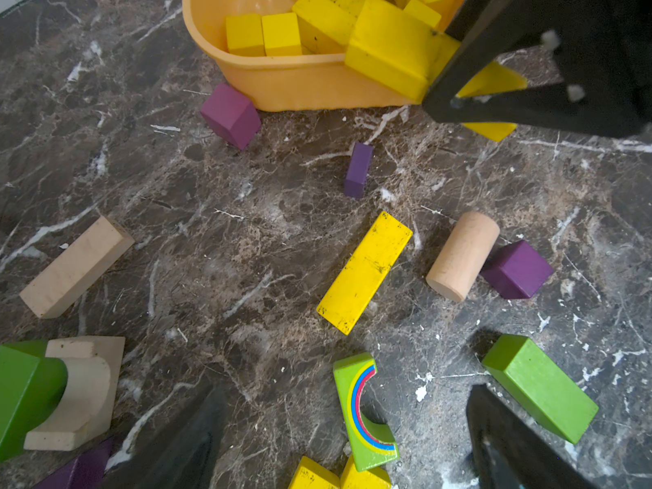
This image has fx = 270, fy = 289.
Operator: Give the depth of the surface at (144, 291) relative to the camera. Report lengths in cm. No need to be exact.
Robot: 22
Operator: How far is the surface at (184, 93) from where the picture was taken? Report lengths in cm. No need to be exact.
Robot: 26
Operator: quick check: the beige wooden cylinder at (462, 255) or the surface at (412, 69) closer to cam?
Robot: surface at (412, 69)
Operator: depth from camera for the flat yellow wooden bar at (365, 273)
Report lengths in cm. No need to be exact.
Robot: 21
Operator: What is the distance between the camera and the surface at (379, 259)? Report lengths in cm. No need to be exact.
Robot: 21
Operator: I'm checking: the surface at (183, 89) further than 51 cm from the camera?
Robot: no
